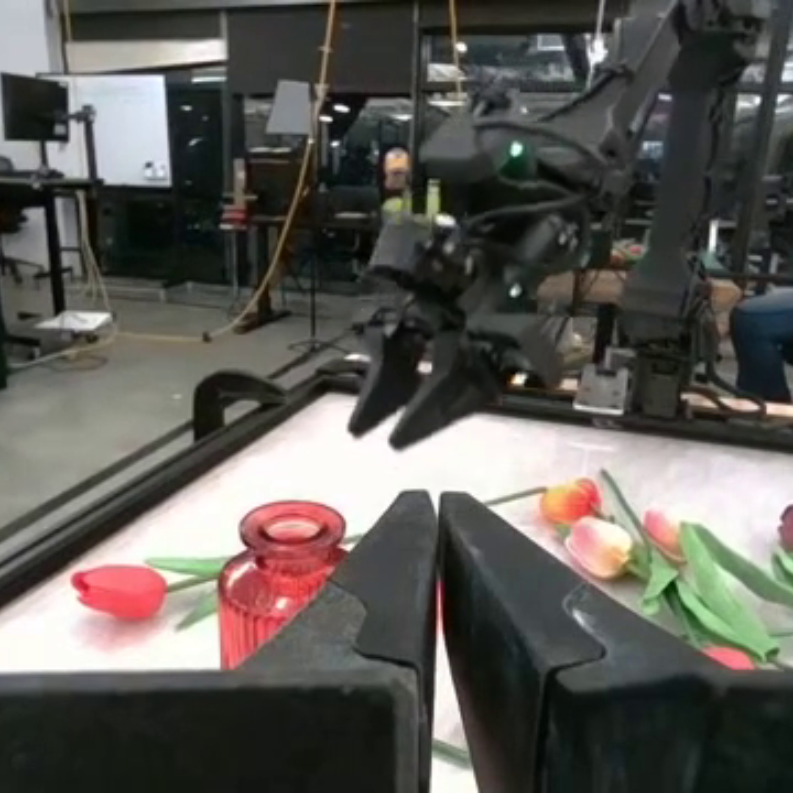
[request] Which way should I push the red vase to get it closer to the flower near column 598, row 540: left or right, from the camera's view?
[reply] right
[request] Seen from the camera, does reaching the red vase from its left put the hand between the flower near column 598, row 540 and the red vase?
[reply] no
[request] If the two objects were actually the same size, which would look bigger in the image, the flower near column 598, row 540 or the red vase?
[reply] the red vase
